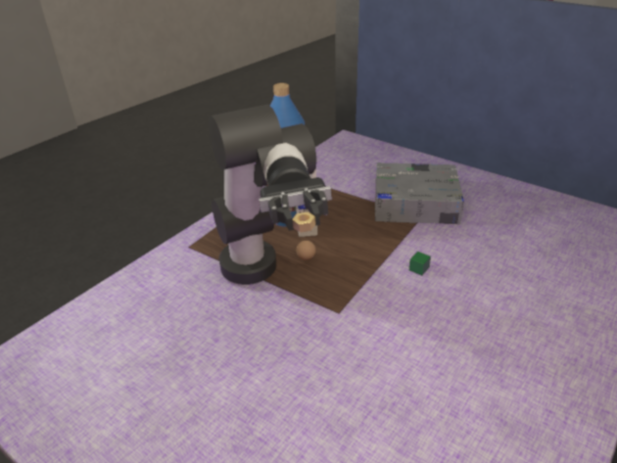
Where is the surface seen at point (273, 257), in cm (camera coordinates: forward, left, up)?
(106.2, 6.9, -5.3)

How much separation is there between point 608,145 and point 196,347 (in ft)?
3.448

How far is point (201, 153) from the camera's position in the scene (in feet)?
9.407

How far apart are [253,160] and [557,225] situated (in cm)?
73.6

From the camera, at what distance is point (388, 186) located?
122.0 centimetres

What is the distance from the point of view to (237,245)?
1.019 meters

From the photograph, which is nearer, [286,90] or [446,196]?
[286,90]

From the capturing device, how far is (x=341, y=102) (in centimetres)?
256.3

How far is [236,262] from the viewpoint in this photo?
1049 millimetres

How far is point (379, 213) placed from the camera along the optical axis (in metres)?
1.202

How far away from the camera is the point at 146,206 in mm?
2449

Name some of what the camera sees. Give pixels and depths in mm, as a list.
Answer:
- box [418,193]: 1192 mm
- nut [304,222]: 696 mm
- ball [306,250]: 1081 mm
- block [419,263]: 1047 mm

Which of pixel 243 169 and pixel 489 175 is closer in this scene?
pixel 243 169

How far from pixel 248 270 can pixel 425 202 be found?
0.423m

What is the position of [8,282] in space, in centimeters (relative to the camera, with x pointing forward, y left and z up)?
(203.2, 114.1, -19.4)

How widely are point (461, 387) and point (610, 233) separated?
1.892 ft

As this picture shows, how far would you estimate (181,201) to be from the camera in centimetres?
247.6

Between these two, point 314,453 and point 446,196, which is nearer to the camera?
point 314,453
